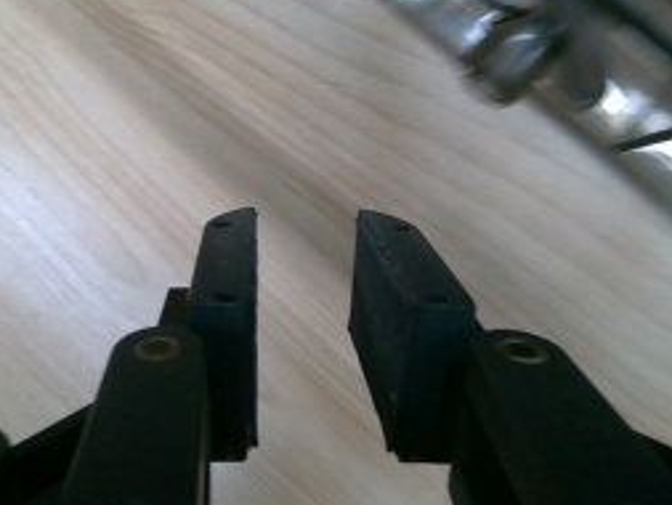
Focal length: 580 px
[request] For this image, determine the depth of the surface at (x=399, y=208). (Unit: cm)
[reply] Around 16.5 centimeters
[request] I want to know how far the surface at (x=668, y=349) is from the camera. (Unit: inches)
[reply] Around 6.7 inches
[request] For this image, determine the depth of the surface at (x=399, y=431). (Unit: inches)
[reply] Around 3.2 inches
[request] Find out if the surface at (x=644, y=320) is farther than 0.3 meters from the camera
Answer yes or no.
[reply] No
